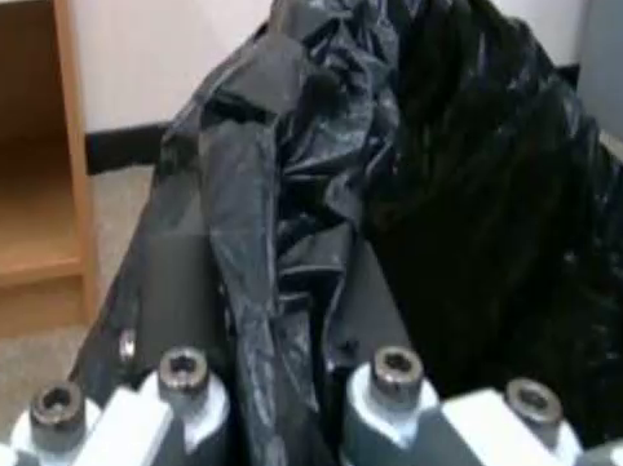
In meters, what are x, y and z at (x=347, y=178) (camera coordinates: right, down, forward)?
(0.007, -0.009, 0.137)

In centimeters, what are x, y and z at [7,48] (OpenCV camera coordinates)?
(-41.5, -19.1, 80.2)

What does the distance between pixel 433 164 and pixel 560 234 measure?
61mm

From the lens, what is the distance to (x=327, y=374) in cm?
9.7

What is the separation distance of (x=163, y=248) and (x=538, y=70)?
0.16 meters

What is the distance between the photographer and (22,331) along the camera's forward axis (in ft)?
2.10

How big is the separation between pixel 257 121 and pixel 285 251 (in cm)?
2.8

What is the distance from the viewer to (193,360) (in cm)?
9.2

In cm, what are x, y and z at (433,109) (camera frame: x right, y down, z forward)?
(3.8, -3.0, 21.2)

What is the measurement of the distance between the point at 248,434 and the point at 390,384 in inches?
0.82

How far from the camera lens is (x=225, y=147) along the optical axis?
0.13m

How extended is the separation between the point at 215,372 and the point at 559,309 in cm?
19.4

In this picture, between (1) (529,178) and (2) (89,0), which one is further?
(2) (89,0)

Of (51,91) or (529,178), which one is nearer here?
(529,178)

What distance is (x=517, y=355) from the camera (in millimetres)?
258

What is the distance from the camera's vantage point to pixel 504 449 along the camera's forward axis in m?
0.08

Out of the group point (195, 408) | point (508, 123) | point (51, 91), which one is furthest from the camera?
point (51, 91)

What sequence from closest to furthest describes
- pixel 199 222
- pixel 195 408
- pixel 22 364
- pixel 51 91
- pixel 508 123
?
pixel 195 408 → pixel 199 222 → pixel 508 123 → pixel 22 364 → pixel 51 91

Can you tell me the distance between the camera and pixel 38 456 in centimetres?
8.1

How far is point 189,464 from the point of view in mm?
86

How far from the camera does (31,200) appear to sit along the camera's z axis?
2.336 ft

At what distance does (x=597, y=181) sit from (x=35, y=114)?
784 mm

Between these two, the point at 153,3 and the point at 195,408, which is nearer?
the point at 195,408
